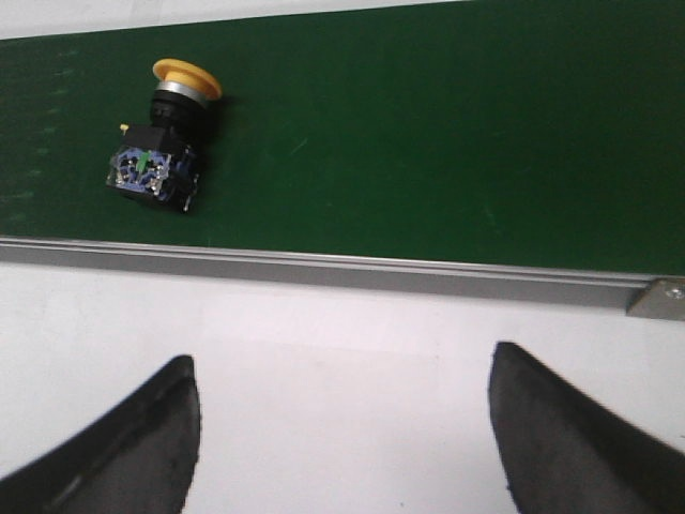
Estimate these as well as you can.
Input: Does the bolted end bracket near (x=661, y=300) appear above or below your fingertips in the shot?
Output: In the shot, the bolted end bracket near (x=661, y=300) is above the fingertips.
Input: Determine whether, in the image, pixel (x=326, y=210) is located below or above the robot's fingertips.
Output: Pixel (x=326, y=210) appears above the robot's fingertips in the image.
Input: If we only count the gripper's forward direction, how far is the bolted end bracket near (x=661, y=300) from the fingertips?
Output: I'd say 12.3 centimetres.
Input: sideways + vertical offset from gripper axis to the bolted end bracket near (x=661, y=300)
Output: Shift 14.5 centimetres right and 3.9 centimetres down.
